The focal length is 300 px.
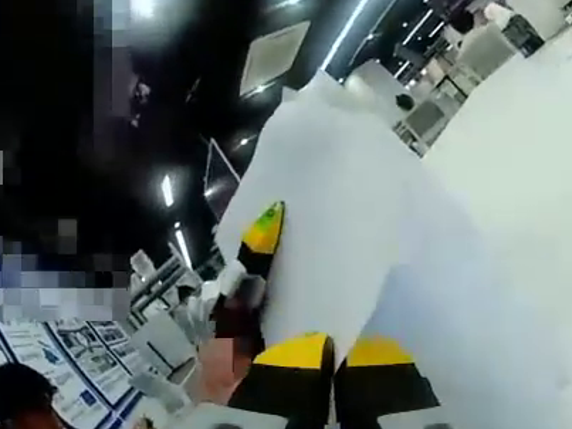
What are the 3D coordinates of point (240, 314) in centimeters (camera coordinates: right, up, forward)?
(-4.3, -9.0, 25.9)

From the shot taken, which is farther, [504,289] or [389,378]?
[504,289]

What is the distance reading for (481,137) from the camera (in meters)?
0.385

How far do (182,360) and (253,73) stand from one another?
12.821 feet

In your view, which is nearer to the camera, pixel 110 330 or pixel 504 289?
pixel 504 289

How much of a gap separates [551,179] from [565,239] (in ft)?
0.240

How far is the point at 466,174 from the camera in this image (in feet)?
1.078

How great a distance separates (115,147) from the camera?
2.892 ft

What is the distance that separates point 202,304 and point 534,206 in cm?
32.0

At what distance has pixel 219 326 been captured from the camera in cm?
25.8

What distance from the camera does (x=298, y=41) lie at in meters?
3.235

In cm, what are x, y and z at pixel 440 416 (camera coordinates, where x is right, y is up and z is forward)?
(3.4, -4.9, 5.2)

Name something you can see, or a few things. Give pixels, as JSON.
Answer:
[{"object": "person", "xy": [26, 409]}]

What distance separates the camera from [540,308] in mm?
92

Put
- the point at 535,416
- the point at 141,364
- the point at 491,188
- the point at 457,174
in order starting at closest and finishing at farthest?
the point at 535,416, the point at 491,188, the point at 457,174, the point at 141,364

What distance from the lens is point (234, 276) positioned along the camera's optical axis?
10.13 inches

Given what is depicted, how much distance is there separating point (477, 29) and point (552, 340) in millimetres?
2452

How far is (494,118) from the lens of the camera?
1.285ft
